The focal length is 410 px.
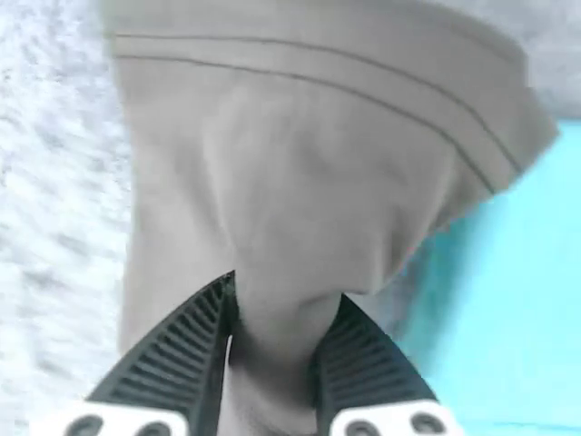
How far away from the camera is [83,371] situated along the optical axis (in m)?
0.227

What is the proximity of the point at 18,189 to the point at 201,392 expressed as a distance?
158 millimetres

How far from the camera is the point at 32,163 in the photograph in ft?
0.623

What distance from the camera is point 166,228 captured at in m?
0.208

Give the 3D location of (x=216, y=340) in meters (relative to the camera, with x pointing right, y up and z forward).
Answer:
(-0.023, -0.033, 0.112)

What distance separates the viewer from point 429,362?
0.193 meters

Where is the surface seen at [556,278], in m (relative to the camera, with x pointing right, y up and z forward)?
(0.113, -0.026, 0.181)

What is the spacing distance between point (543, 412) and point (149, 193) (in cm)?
22.1

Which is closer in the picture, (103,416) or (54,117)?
(103,416)

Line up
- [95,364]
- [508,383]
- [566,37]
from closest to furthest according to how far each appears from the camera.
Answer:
1. [566,37]
2. [508,383]
3. [95,364]

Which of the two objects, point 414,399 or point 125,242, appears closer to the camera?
point 414,399

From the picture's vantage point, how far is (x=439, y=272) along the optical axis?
19.2 centimetres

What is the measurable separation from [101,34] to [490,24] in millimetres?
161

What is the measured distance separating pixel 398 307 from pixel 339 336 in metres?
0.109

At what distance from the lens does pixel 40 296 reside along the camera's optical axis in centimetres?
21.3

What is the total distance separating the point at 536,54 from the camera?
17.2cm

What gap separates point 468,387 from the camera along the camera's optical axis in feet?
0.638
